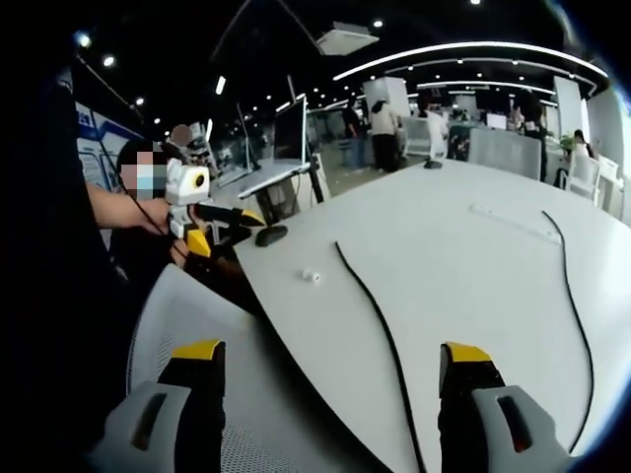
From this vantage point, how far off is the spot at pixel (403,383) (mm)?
About 193 millimetres
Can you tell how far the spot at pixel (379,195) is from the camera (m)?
About 0.694 metres
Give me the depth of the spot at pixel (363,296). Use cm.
About 33.5 centimetres
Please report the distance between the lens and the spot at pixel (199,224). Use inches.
About 12.6 inches
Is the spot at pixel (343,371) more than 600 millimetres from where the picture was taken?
No
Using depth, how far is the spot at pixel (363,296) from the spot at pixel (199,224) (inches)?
About 12.2 inches
